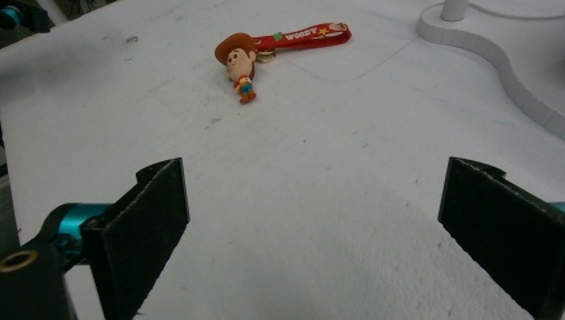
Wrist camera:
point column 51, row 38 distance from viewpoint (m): 0.443
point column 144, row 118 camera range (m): 0.268
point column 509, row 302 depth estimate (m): 0.132
